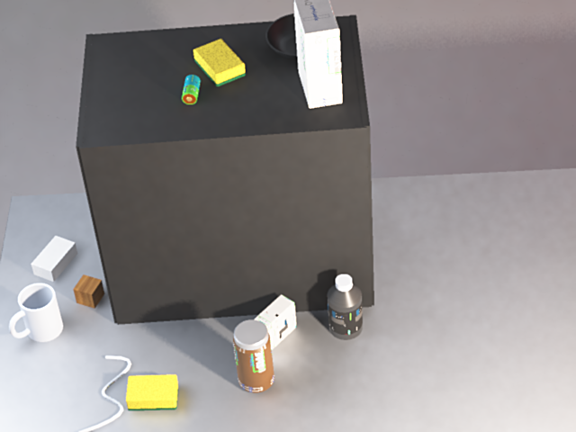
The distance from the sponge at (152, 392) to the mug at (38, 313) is 1 foot.
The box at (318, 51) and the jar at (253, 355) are 2 feet apart.
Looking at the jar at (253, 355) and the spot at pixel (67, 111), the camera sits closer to the jar at (253, 355).
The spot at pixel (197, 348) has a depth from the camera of 9 feet.
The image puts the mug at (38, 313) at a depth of 9 feet.
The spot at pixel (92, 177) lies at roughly 8 feet from the camera.
